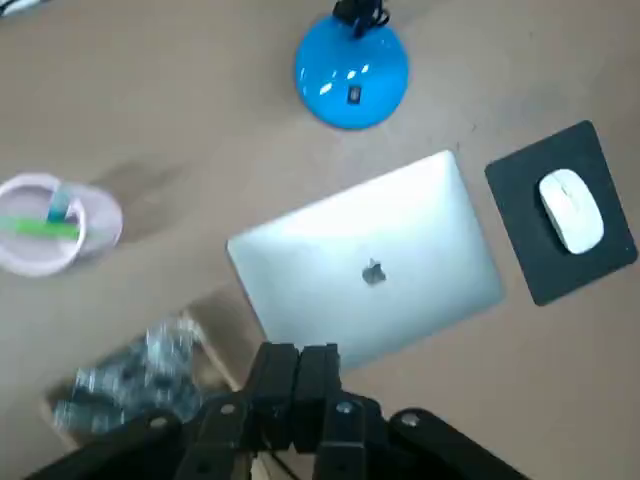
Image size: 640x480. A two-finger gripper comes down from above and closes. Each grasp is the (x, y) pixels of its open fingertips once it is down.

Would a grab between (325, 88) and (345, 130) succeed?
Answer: No

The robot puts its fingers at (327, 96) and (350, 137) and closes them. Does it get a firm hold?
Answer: No

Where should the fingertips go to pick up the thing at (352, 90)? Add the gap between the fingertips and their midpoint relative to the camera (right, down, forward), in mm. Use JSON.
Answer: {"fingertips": [[335, 100], [364, 102]], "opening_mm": 36, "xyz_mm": [33, -174, 470]}

